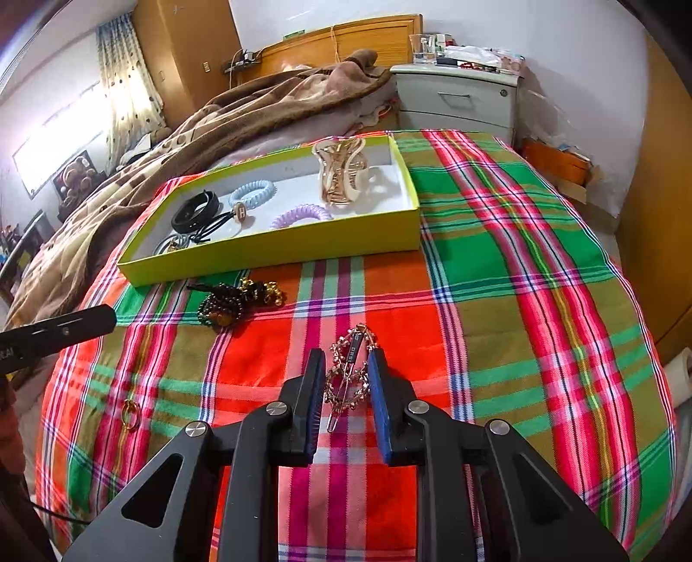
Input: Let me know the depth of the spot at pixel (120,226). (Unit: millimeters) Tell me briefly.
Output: The spot at pixel (120,226) lies at roughly 388 millimeters from the camera.
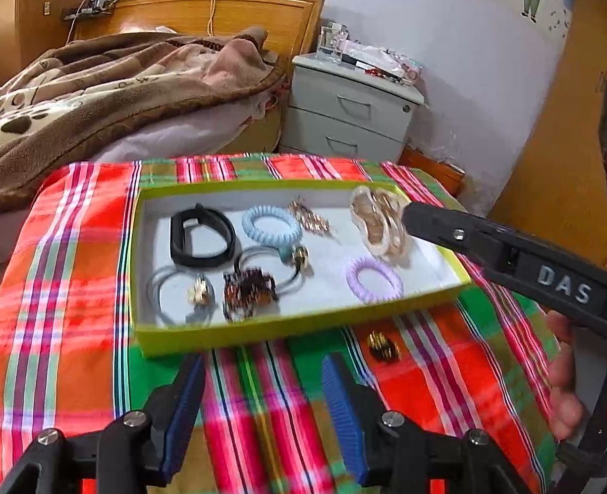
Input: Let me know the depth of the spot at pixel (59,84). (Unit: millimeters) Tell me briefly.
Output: The spot at pixel (59,84) lies at roughly 602 millimeters from the camera.
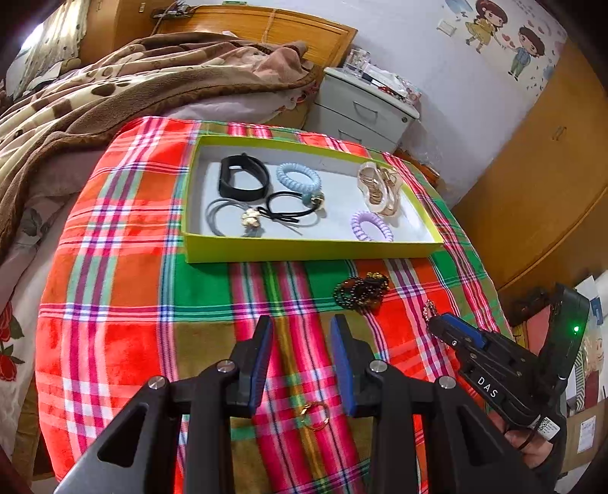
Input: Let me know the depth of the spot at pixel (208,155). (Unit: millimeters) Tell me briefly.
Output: The spot at pixel (208,155) lies at roughly 235 millimeters from the camera.
